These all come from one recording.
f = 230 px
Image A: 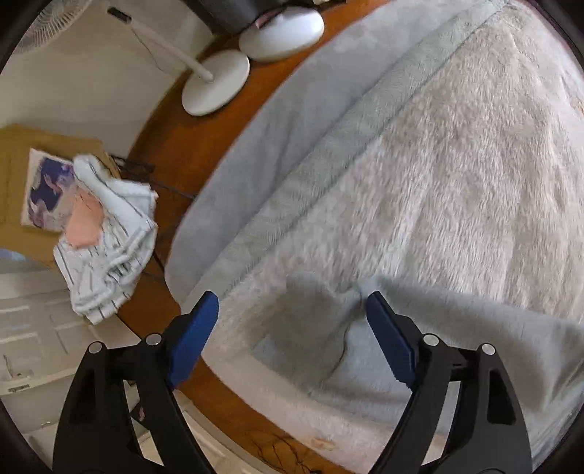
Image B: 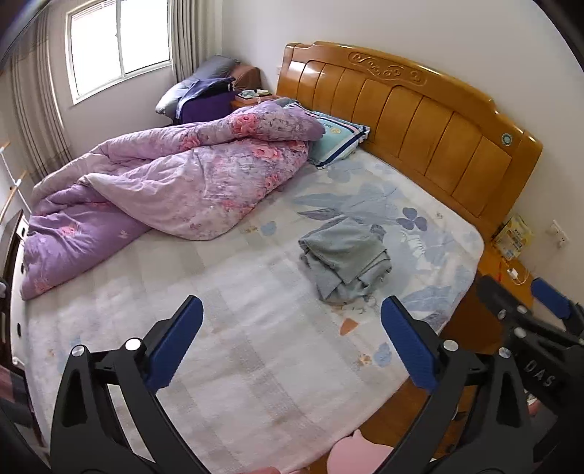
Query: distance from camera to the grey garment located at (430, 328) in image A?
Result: 147 mm.
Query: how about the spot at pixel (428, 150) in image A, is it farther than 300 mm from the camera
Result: No.
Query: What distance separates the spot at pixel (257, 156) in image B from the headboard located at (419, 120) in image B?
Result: 784 mm.
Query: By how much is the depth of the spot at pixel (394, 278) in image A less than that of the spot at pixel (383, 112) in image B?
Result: 817 mm.
